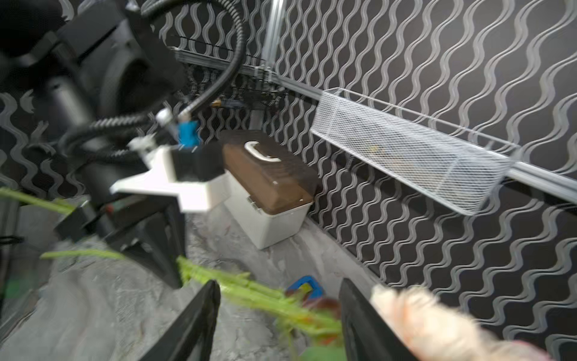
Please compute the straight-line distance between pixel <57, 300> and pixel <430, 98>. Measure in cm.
86.6 cm.
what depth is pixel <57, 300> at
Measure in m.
0.364 m.
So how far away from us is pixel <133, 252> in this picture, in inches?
7.9 in.
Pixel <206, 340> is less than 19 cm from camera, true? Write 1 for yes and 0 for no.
1
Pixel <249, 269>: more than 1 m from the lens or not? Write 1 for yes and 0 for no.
0
